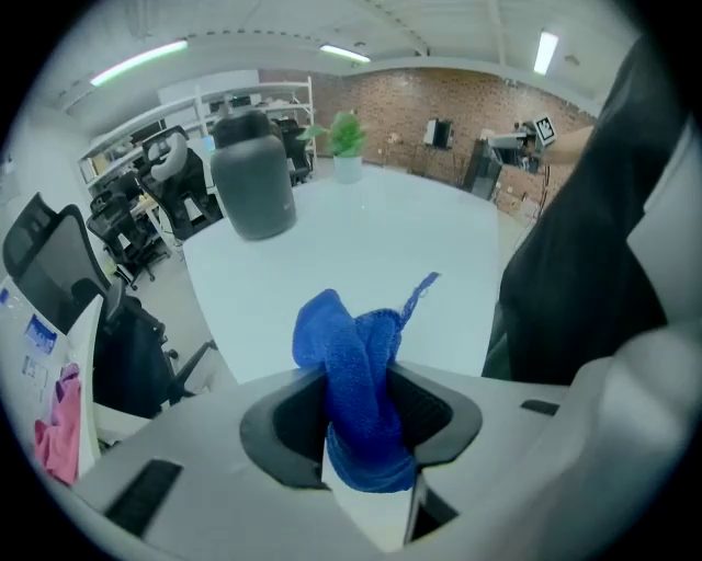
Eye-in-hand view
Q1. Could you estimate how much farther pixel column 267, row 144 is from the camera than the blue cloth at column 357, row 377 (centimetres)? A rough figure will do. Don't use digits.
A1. Twelve centimetres

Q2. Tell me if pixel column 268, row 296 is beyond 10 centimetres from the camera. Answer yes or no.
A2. Yes

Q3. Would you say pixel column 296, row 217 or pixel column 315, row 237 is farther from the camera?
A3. Pixel column 296, row 217

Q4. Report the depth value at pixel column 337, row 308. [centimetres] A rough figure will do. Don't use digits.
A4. Eleven centimetres

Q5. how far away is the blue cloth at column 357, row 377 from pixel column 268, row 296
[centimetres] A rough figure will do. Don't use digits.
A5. Seventeen centimetres

